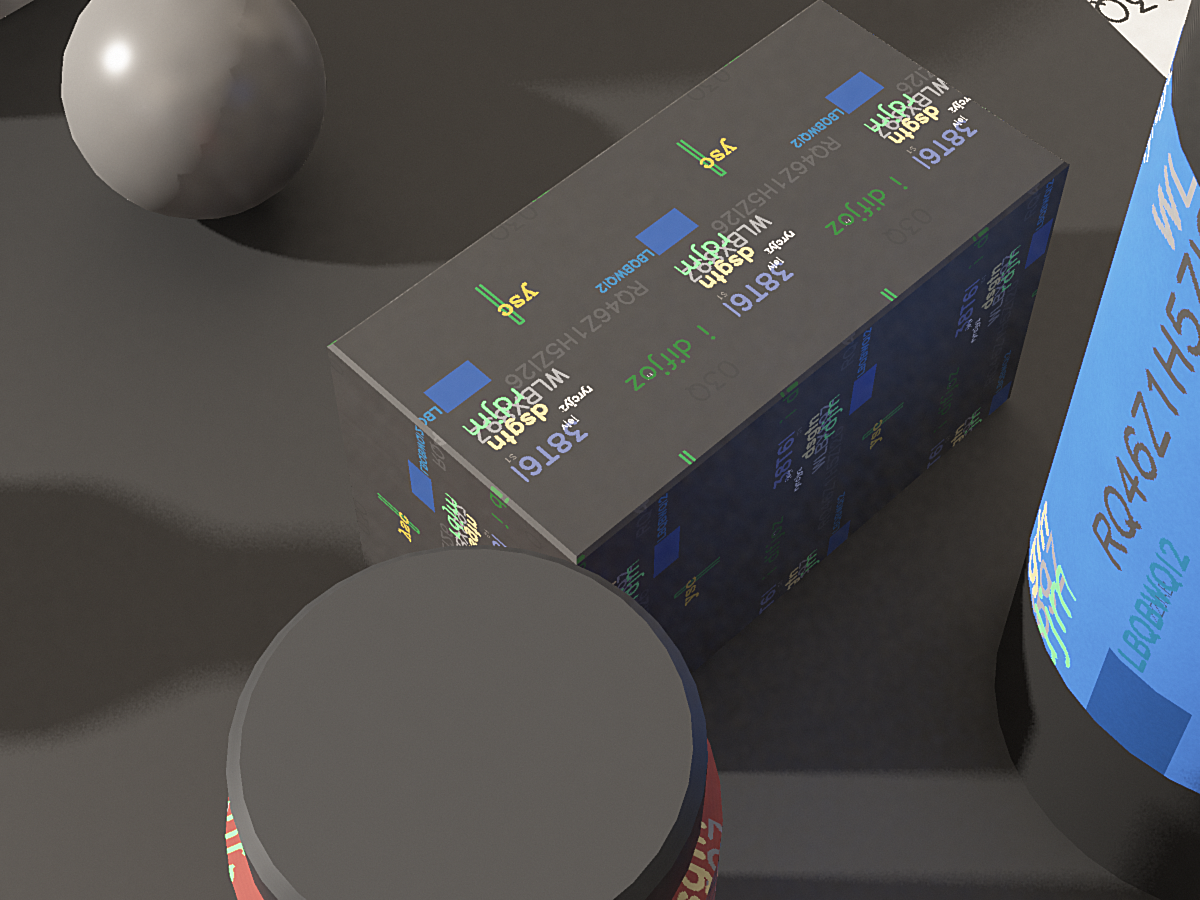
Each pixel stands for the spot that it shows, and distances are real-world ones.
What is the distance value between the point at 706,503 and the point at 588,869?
110 millimetres

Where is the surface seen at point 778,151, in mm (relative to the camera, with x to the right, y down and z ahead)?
(33, -55, 384)

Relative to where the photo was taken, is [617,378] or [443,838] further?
[617,378]

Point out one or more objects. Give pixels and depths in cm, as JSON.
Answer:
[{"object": "box", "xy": [712, 334], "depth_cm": 35.9}]

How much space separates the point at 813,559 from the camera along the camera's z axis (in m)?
0.41

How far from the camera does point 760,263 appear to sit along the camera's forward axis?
36.8 cm

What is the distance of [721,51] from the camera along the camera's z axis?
0.50 meters

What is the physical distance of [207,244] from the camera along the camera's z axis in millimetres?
467

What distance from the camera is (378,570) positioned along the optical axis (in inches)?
11.09

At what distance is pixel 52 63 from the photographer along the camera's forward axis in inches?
19.72

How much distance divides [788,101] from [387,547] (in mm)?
113

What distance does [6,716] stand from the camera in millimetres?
397

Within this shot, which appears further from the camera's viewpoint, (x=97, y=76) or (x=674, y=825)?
(x=97, y=76)

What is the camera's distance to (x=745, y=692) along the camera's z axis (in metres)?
0.40

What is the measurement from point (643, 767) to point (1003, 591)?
167 millimetres

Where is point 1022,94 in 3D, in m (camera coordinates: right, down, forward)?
(0.100, -0.084, 0.494)

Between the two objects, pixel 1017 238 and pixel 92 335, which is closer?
pixel 1017 238

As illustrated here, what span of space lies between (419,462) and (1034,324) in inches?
6.29
